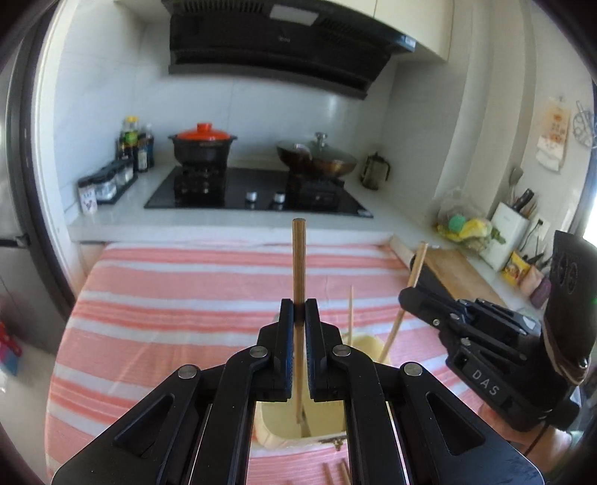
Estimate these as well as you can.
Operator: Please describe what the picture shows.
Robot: The picture shows a black gripper holding a wooden stick above a pale yellow container on a striped cloth, with a second black gripper at the right and a kitchen counter in the background.
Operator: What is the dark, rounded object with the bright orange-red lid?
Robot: It is a cooking pot.
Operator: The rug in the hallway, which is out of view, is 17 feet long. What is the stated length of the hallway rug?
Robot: 17 feet
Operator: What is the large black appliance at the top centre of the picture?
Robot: It is a range hood.
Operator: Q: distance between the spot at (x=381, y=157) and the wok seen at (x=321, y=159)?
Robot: Close to 54.1 centimeters.
